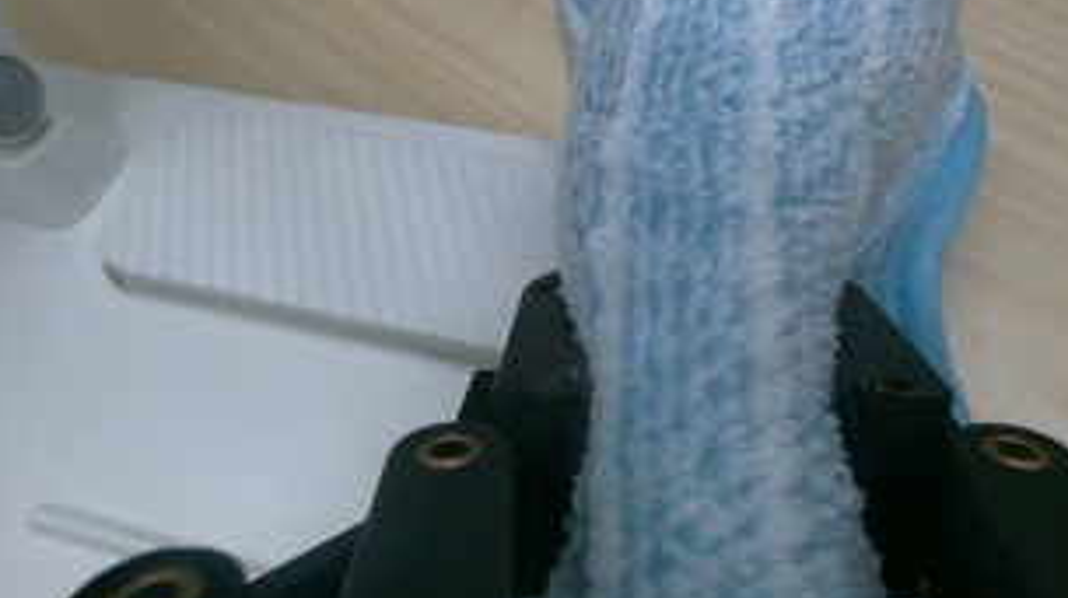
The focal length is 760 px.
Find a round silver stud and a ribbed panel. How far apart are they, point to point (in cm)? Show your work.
Round silver stud: pixel (1, 92), depth ≈ 12.3 cm
Ribbed panel: pixel (316, 236), depth ≈ 13.9 cm
Offset in the image plane ≈ 5.0 cm
Depth offset = 13.9 - 12.3 = 1.6 cm
Distance = √(offset in the image plane² + depth offset²) = √(5.0² + 1.6²) = 5.2 cm
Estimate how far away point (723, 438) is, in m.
0.07
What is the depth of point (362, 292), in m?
0.13
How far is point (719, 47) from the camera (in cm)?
8.1
